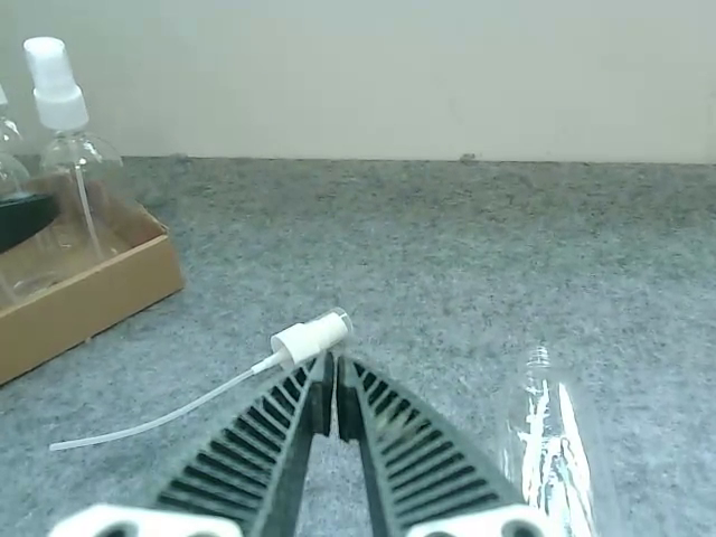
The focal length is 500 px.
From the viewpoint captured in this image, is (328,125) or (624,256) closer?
(624,256)

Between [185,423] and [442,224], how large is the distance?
0.21 metres

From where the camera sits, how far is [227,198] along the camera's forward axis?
16.14 inches

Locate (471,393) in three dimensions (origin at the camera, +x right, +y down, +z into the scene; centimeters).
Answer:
(5.0, 6.1, 24.7)

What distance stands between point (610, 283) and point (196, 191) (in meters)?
0.32

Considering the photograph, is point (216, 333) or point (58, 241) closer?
point (216, 333)

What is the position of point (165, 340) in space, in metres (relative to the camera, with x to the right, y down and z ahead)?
(-0.117, 0.041, 0.287)

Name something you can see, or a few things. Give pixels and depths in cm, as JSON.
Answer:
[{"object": "uncapped bottle", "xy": [554, 449], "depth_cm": 22.2}]

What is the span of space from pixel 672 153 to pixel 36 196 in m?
0.46

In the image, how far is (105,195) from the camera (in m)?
0.28

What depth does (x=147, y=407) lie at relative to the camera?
0.823 ft

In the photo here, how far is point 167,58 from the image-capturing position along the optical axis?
16.66 inches

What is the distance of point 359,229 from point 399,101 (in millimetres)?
128

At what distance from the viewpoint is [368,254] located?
341 millimetres

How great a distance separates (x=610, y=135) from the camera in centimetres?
41.5

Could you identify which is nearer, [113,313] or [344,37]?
[113,313]

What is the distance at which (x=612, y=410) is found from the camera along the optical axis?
236mm

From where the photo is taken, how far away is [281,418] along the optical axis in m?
0.10
